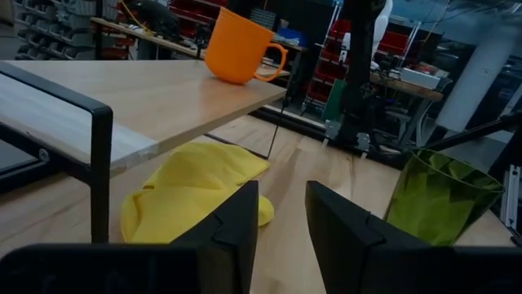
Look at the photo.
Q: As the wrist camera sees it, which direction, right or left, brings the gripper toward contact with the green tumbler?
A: Right
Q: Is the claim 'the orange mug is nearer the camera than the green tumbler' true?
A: No
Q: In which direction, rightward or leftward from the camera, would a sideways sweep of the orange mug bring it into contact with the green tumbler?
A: Rightward
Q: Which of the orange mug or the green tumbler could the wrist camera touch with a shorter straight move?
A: The green tumbler
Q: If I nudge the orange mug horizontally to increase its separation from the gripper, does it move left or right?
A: Left
